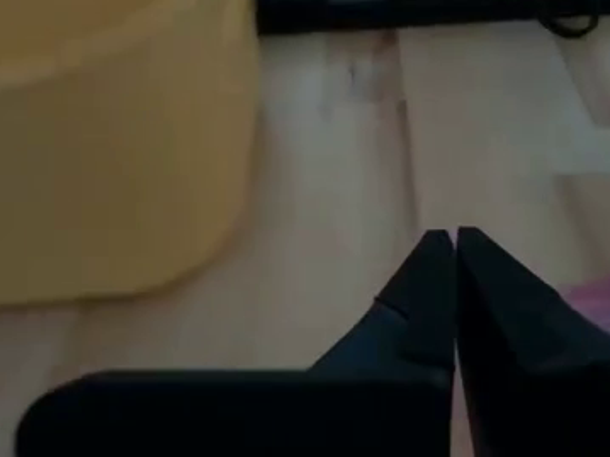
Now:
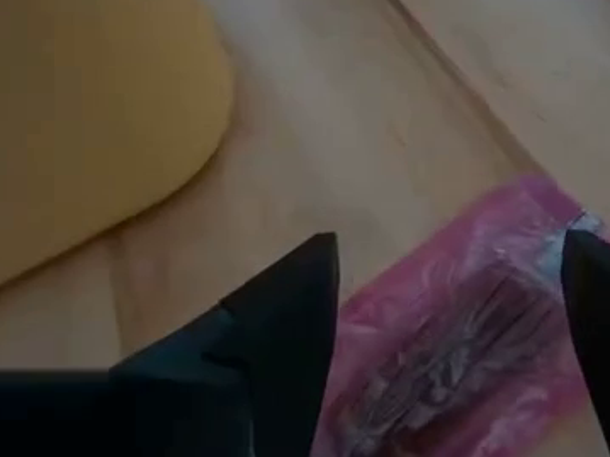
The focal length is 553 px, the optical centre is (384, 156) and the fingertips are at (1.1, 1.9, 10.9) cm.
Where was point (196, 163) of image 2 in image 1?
[185, 264]
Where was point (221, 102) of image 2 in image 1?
[224, 224]
